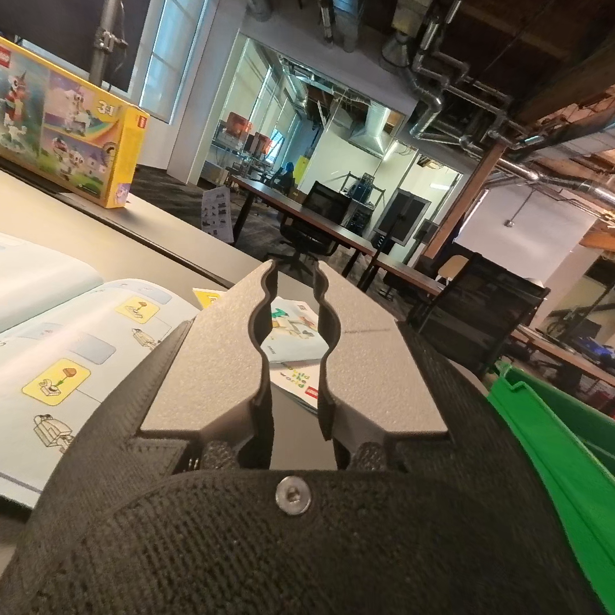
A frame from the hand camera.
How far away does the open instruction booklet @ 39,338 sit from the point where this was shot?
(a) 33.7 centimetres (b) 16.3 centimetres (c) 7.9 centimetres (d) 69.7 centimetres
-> b
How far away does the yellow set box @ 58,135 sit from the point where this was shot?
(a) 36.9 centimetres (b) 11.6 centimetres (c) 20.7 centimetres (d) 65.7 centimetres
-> a
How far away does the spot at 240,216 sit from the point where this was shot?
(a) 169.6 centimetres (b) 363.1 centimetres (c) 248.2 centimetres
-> c
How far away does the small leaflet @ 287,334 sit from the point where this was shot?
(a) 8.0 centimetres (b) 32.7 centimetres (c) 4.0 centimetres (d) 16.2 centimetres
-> b
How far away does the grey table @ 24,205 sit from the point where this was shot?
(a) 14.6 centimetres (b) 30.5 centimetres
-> b
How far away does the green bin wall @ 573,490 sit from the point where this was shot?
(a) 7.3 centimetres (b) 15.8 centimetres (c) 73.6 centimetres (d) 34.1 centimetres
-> b
